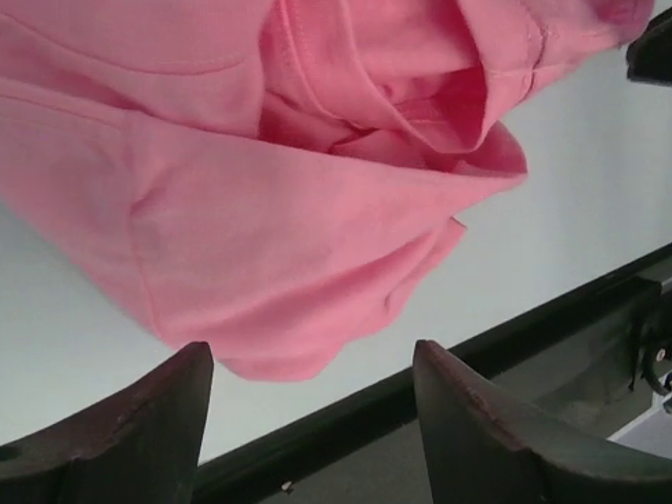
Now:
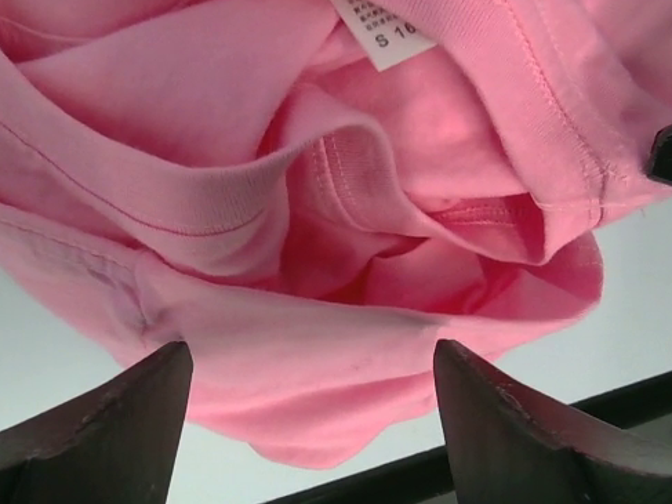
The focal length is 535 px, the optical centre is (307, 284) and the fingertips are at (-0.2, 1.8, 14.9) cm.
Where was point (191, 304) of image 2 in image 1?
[181, 166]
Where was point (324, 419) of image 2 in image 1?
[301, 320]
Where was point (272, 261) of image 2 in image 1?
[253, 122]
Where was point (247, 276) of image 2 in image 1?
[236, 128]
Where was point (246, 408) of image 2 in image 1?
[229, 310]
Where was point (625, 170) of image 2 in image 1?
[561, 29]
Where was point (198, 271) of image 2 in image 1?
[190, 120]
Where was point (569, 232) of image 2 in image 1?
[502, 107]
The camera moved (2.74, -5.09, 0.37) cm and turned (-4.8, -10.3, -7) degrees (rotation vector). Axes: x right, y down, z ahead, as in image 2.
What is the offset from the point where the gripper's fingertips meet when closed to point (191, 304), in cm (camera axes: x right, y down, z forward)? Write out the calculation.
In image 1: (181, 166)
Lens distortion: small
Corrected for the turn = (181, 166) rotated by (4.8, 10.3, 7) degrees = (295, 113)
Shift in y = 113 − 304 = -191 px
Pixels from centre = 113 − 284 = -171 px
Depth = (focal length × move down − pixels from centre × move ahead) / shift = (535 × (-5.09) − (-171) × 0.37) / (-191) = (-2723.15 − (-63.27)) / (-191) = -2659.88 / (-191) = 13.9 cm
Right of the camera = (x − centre x) × depth / focal length = (191 − 307) × 13.9 / 535 = -3.0 cm
Down from the camera = (y − centre y) × depth / focal length = (304 − 284) × 13.9 / 535 = 0.5 cm
Offset = (right, down, depth) − fingertips = (-3.0, 0.5, 13.9) − (-0.2, 1.8, 14.9) = (-2.8, -1.3, -1.0) cm
Is that point where the fingertips would close? maybe
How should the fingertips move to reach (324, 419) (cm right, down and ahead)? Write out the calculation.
In image 1: (301, 320)
Lens distortion: small
Corrected for the turn = (301, 320) rotated by (4.8, 10.3, 7) degrees = (396, 280)
Shift in y = 280 − 419 = -139 px
Pixels from centre = 280 − 284 = -4 px
Depth = (focal length × move down − pixels from centre × move ahead) / shift = (535 × (-5.09) − (-4) × 0.37) / (-139) = (-2723.15 − (-1.48)) / (-139) = -2721.67 / (-139) = 19.6 cm
Right of the camera = (x − centre x) × depth / focal length = (324 − 307) × 19.6 / 535 = 0.6 cm
Down from the camera = (y − centre y) × depth / focal length = (419 − 284) × 19.6 / 535 = 4.9 cm
Offset = (right, down, depth) − fingertips = (0.6, 4.9, 19.6) − (-0.2, 1.8, 14.9) = (0.8, 3.1, 4.7) cm
Is that point where the fingertips would close? no
